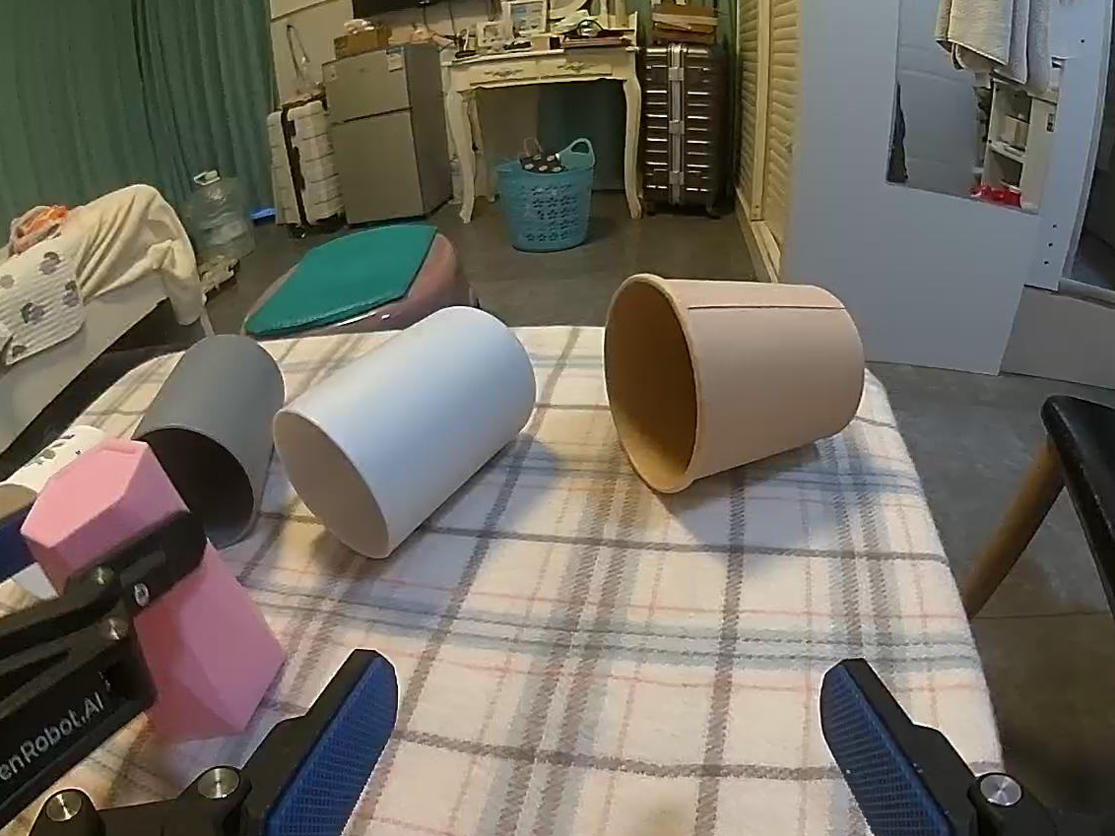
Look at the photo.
> Quick one: is the tan cup near (723, 376) under 2 inches wide?
No.
> What's the depth of the plain white cup near (395, 430) in this frame? Round it. Tell me briefly.
About 8 inches from the camera.
> Give the depth of the tan cup near (723, 376) relative to the camera. Round it. Tell me briefly.
8 inches or so.
